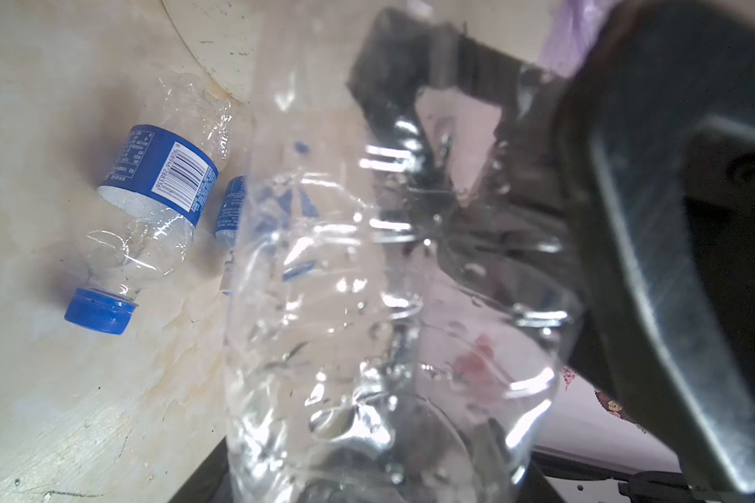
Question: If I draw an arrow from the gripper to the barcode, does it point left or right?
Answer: Left.

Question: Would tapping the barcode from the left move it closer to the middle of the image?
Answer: Yes.

